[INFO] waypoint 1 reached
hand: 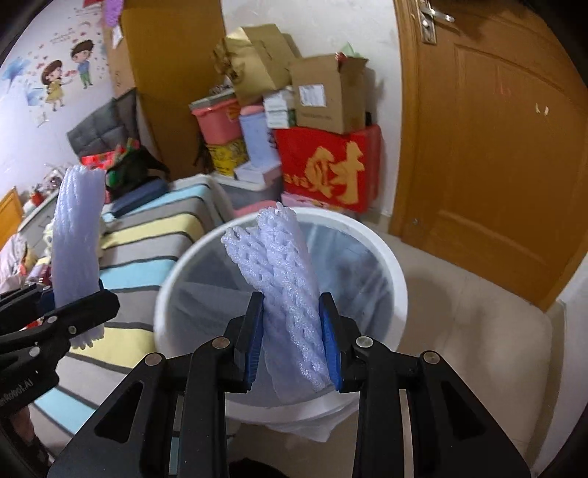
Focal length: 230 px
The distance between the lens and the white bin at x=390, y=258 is 7.7 inches.
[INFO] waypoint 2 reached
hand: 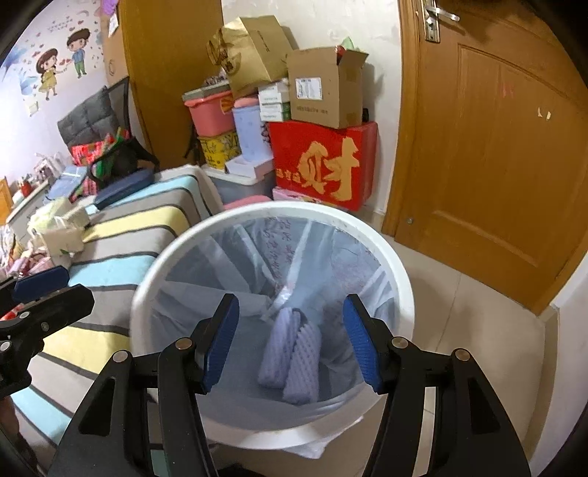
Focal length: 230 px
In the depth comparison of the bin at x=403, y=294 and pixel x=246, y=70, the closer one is the bin at x=403, y=294.
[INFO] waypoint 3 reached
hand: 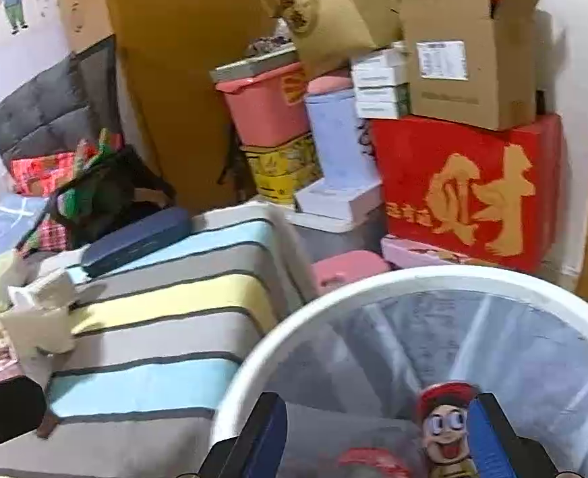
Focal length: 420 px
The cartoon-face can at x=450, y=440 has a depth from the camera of 9.6 inches.
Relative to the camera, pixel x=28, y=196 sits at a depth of 37.2 inches.
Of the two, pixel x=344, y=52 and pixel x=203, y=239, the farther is pixel x=344, y=52.
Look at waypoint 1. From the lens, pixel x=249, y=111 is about 32.8 inches away.
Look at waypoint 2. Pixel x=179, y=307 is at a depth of 8.3 inches.
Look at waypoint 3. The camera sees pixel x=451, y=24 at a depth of 24.7 inches.
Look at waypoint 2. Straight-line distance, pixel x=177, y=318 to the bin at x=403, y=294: 8.2 inches.
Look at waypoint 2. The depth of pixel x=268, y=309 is 12.6 inches.
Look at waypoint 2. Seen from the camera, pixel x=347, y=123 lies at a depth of 24.1 inches.
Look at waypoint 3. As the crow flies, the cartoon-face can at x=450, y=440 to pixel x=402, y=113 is 28.6 inches.
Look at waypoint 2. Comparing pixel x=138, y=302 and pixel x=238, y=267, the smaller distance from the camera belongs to pixel x=138, y=302.
